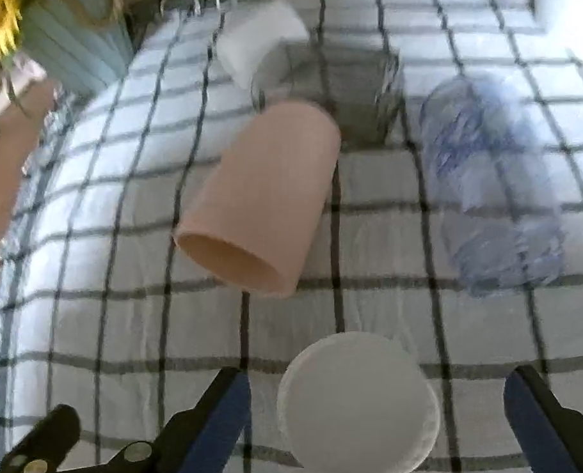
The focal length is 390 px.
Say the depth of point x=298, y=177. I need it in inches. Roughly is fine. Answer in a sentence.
Point x=298, y=177 sits 8 inches from the camera.
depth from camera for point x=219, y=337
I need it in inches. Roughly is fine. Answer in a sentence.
Point x=219, y=337 is at a depth of 9 inches.
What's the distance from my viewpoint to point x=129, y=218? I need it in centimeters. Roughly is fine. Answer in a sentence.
Point x=129, y=218 has a depth from the camera of 31 centimeters.
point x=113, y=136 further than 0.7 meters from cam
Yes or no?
no
